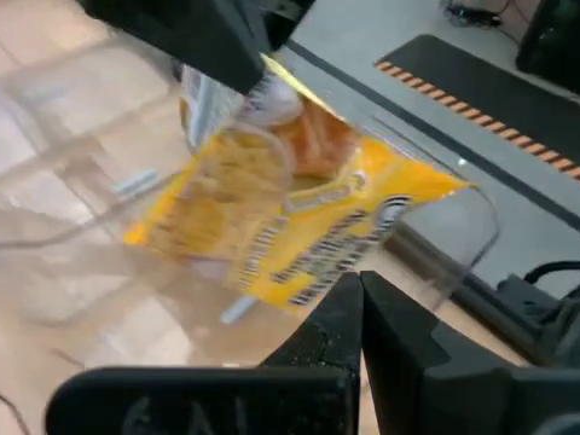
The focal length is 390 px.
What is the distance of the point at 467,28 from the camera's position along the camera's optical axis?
86.23 inches

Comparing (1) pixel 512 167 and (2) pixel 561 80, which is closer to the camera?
(1) pixel 512 167

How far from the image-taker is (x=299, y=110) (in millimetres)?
150

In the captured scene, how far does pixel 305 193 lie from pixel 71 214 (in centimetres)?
24.9

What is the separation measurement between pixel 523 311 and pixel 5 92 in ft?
1.736

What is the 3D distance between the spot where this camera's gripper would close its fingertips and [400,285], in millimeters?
206

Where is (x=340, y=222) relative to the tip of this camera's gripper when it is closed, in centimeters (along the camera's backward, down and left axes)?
(-6.5, -1.7, -0.4)

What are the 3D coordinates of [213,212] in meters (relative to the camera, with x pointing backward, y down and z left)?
(-0.180, -0.002, 0.034)

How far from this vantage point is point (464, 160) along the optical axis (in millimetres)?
1546

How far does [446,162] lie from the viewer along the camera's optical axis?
1.538 metres

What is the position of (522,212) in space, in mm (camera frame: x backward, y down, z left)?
(-1385, -20, -871)

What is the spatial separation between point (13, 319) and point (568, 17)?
223.6 centimetres

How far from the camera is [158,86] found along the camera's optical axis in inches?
17.15

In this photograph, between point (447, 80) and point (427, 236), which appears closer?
point (427, 236)

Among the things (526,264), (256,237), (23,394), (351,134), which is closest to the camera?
(351,134)

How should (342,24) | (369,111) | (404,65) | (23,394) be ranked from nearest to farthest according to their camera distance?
1. (23,394)
2. (369,111)
3. (404,65)
4. (342,24)

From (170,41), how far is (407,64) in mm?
2044

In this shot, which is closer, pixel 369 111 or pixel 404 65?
pixel 369 111

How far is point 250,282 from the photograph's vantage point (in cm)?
20.3

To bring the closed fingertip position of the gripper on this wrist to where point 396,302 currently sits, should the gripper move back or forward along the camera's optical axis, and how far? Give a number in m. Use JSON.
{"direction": "back", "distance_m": 0.027}

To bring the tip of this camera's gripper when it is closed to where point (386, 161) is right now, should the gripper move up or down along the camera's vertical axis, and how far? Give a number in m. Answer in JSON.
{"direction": "up", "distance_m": 0.043}

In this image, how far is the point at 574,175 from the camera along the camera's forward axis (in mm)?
1490

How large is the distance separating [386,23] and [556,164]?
1258mm

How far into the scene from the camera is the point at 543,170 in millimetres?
1510

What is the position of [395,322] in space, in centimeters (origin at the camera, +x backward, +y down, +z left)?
(-7.2, 2.0, -2.0)

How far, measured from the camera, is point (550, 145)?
159.6 centimetres

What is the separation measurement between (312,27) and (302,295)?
2263 millimetres
